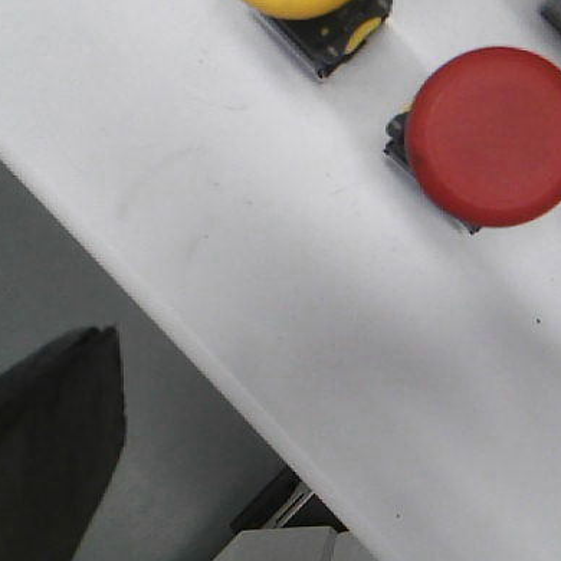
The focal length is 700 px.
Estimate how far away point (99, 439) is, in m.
0.096
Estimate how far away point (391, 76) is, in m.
0.221
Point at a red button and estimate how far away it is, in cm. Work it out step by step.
Location: (496, 128)
Endpoints: (496, 48), (496, 225)
Apparent span = 225 - 48 = 177 px
True span ≈ 3.7 cm
Depth = focal length × true span / apparent span = 700 × 3.7 / 177 = 14.6 cm
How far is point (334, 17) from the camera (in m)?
0.182
